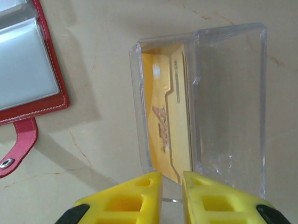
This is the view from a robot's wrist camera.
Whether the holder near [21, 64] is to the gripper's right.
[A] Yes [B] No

[B] No

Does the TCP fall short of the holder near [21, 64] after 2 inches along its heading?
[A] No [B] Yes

[B] Yes

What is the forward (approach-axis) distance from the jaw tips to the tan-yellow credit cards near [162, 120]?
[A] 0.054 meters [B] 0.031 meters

[A] 0.054 meters

